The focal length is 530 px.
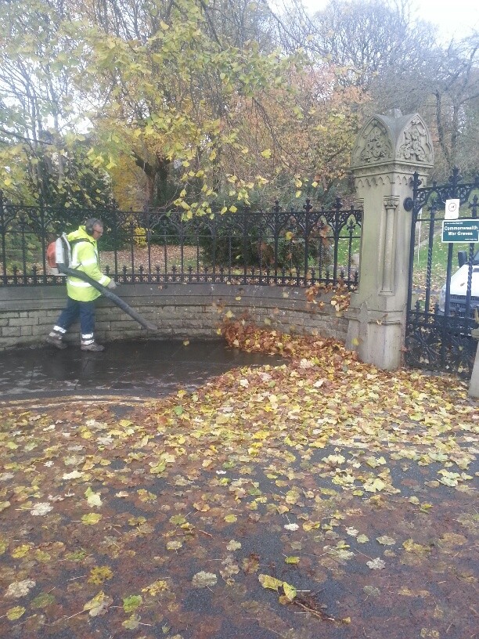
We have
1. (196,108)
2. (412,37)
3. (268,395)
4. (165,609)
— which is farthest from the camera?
(412,37)

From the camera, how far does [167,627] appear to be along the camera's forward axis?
8.21 feet

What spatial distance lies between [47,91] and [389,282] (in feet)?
18.9

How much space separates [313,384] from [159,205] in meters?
14.5

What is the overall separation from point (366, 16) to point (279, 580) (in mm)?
28679

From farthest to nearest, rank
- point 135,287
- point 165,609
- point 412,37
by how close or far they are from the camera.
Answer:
point 412,37 → point 135,287 → point 165,609

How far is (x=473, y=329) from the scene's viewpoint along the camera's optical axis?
592 centimetres

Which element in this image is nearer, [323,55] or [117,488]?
[117,488]

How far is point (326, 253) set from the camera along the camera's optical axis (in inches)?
409

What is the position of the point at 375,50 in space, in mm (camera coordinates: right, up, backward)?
(6315, 12502, -24812)

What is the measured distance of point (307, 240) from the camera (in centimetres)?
834

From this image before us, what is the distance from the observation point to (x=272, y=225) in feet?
28.4

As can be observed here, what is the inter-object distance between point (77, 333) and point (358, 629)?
24.0ft

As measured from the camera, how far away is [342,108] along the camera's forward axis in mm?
15344

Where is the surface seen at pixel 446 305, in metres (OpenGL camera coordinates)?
(2.43, 0.17, -6.25)

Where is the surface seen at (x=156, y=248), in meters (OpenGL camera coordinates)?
(-2.55, 2.19, -16.50)

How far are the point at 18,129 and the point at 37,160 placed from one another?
538mm

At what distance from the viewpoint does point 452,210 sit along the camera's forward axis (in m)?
6.09

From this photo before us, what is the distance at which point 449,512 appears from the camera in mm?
3547

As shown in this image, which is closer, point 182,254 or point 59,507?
point 59,507

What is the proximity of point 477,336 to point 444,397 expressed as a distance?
761 mm

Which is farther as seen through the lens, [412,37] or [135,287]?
[412,37]

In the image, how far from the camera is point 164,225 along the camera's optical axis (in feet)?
29.8
